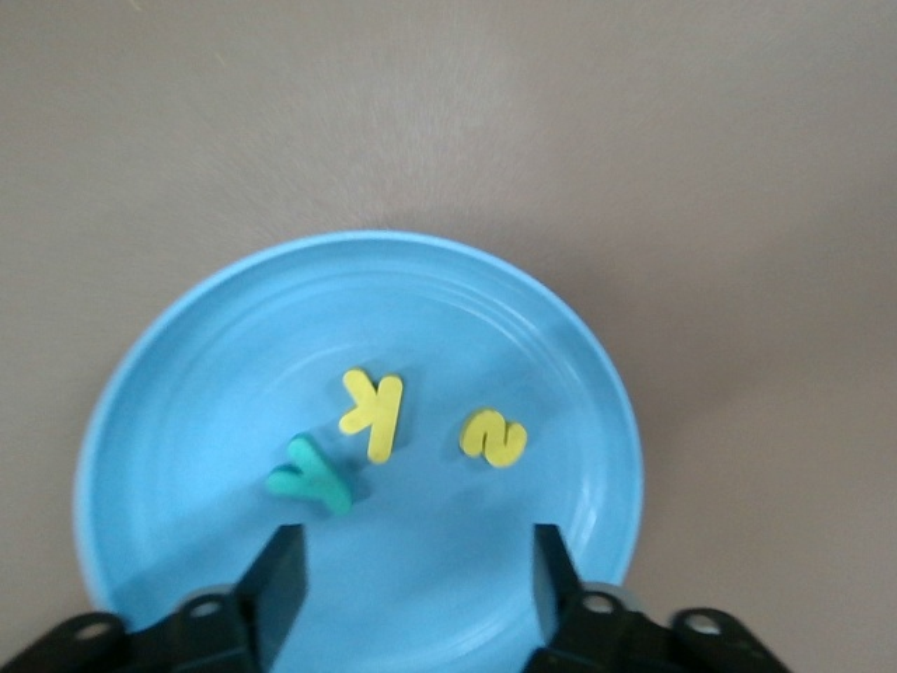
is it lined up with the blue plate located at (422, 581) within 2 cm or not no
In gripper-forward terms, how far away is the blue plate located at (422, 581) from the tips? 5.2 cm
